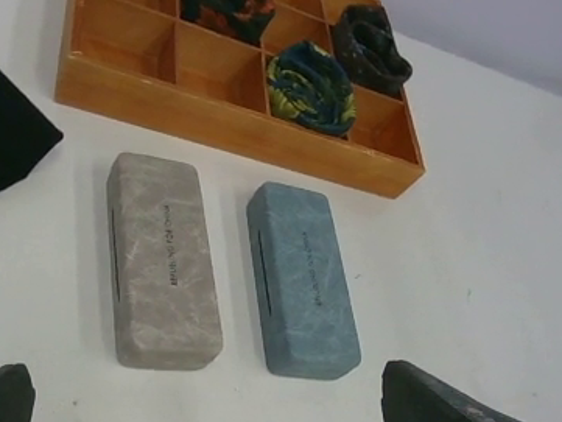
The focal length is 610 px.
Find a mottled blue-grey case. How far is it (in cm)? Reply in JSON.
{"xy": [302, 291], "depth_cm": 45.8}
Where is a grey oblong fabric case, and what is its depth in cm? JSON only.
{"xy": [167, 321], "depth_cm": 39.5}
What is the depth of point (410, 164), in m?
0.573
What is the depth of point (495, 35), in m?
0.815
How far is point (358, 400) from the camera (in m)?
0.478
